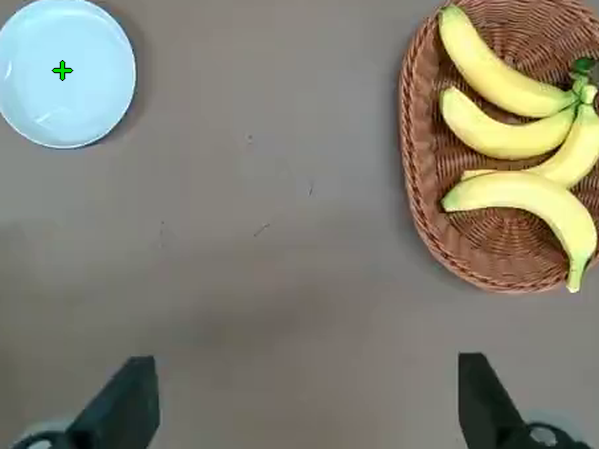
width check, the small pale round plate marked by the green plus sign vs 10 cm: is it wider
yes
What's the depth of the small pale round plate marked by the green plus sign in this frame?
64.5 cm
